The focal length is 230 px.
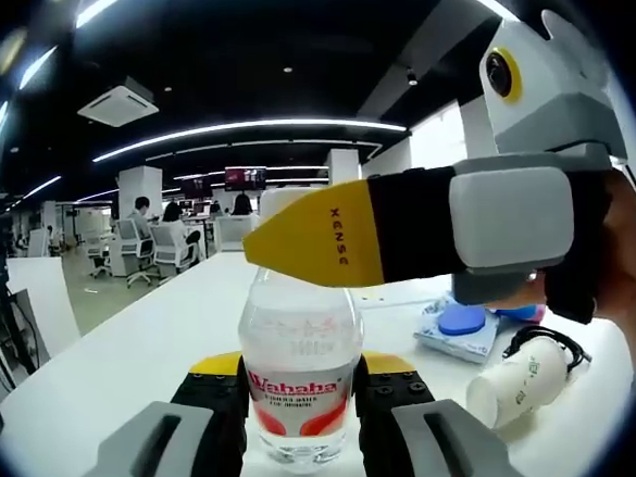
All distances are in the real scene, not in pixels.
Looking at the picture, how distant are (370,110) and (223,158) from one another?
3868mm

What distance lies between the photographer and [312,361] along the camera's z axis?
0.078 m

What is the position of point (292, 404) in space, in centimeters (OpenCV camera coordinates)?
(-1.0, 7.1, 7.9)

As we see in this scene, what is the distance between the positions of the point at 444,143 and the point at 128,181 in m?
6.884

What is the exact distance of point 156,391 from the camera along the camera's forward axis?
0.158 meters

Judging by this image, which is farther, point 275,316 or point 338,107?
point 338,107

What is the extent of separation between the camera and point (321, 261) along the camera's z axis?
76 mm

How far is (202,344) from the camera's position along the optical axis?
269 millimetres

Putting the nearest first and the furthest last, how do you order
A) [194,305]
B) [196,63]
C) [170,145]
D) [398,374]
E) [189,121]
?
[398,374]
[194,305]
[196,63]
[189,121]
[170,145]

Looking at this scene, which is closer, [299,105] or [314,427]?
[314,427]

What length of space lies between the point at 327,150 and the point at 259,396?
6.405m

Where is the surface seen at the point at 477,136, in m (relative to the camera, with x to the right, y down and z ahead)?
(2.269, -1.454, 2.429)

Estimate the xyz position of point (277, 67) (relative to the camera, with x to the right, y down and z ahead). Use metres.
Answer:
(-0.532, -2.402, 2.538)

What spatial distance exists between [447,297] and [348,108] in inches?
171.62

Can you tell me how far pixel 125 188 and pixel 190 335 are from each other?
238.05 inches

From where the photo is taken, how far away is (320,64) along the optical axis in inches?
99.24

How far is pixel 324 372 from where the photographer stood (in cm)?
7.8

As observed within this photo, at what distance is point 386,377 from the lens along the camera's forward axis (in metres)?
0.075

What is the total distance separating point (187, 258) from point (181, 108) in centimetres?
270.6

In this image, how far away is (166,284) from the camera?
522 millimetres

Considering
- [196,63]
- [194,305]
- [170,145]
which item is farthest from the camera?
[170,145]

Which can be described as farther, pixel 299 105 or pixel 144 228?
pixel 299 105

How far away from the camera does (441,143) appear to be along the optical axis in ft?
11.319
